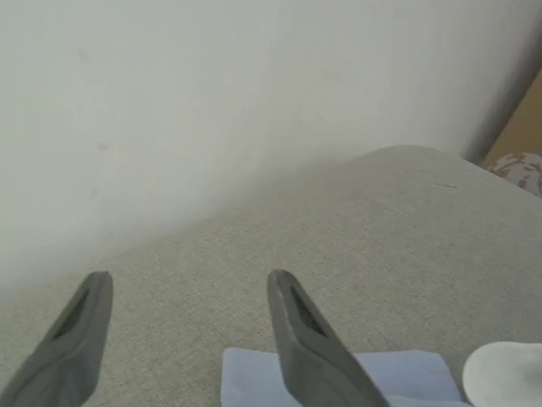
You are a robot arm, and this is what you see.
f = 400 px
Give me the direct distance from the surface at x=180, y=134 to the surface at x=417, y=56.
37cm
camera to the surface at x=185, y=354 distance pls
26cm
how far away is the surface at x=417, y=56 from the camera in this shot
61cm
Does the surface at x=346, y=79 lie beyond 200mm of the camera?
Yes
